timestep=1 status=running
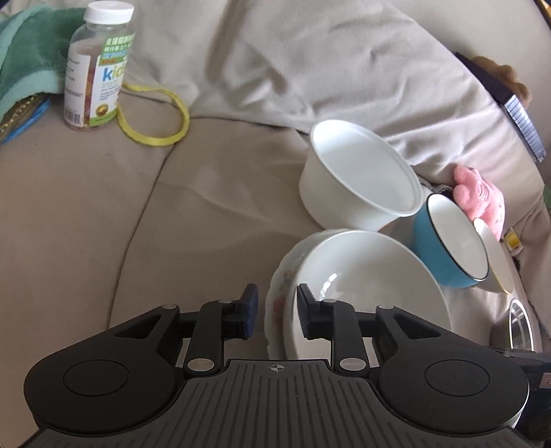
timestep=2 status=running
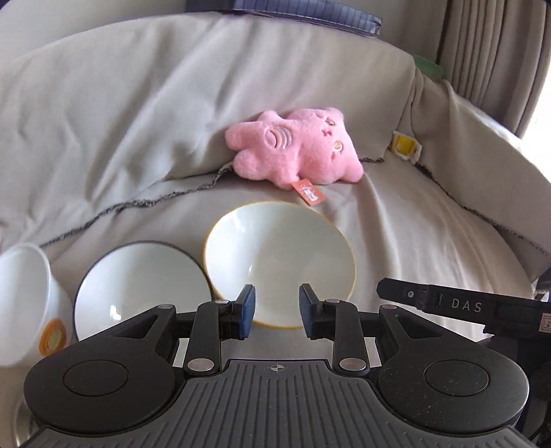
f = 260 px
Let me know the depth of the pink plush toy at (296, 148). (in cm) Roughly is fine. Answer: 40
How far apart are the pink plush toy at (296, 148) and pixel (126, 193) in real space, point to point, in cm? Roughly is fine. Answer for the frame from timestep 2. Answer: 28
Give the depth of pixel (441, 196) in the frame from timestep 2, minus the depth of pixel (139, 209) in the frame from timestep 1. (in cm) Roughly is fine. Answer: 27
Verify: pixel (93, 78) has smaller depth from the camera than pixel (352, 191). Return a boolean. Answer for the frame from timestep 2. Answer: true
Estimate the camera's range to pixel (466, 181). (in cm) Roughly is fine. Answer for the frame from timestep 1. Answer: 48
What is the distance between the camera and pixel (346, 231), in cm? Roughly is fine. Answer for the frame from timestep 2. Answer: 38
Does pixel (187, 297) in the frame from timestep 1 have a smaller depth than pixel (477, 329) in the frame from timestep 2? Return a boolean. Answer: true
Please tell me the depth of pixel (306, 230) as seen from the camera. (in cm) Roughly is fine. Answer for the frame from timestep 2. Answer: 30
